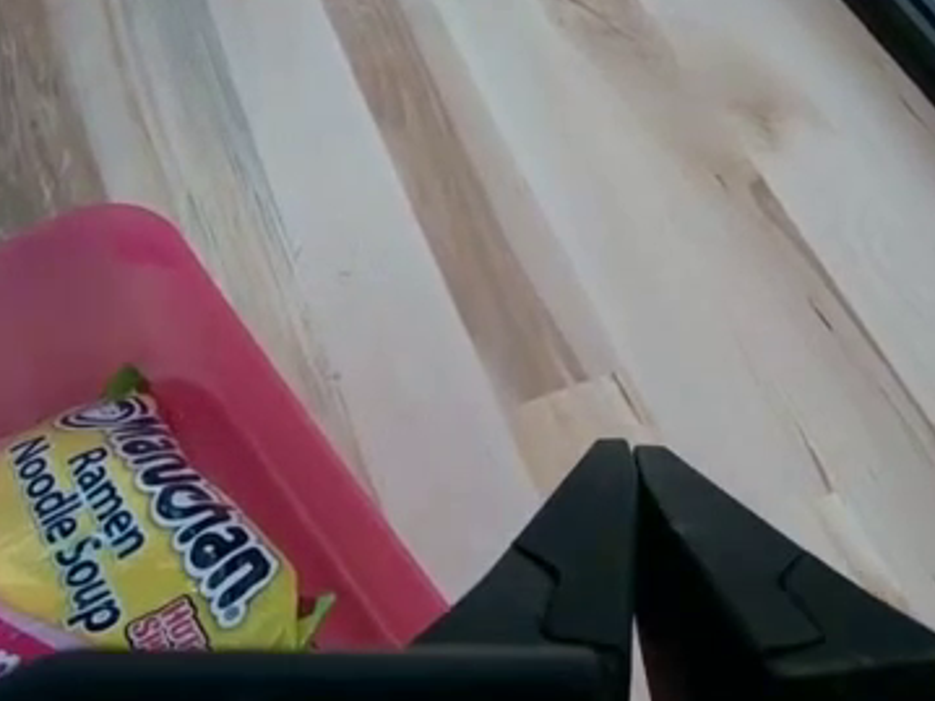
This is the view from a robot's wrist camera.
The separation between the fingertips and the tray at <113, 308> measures 7 in.
